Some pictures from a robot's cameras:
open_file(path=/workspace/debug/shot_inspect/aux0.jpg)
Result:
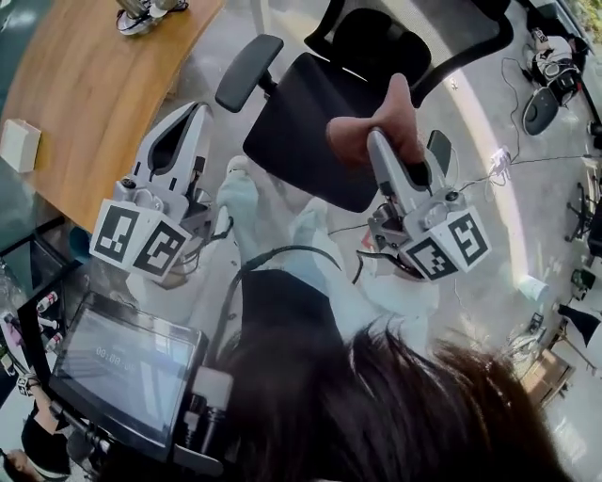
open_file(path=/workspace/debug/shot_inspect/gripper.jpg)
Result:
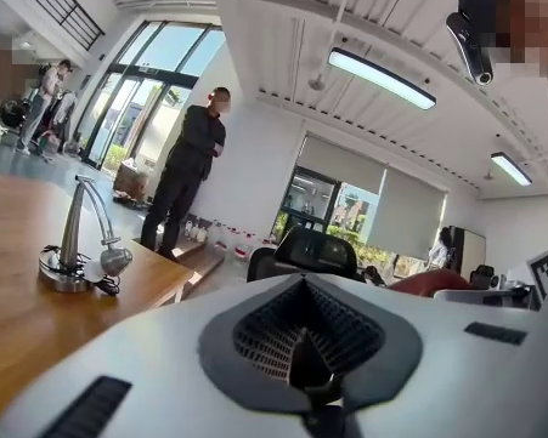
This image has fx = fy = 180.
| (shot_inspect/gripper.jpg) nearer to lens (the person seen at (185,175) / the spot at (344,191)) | the person seen at (185,175) |
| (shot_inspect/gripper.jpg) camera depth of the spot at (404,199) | 329 cm |
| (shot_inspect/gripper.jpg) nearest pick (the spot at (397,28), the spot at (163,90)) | the spot at (397,28) |
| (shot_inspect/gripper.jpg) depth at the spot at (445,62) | 91 cm |
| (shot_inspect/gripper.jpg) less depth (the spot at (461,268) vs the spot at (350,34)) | the spot at (350,34) |
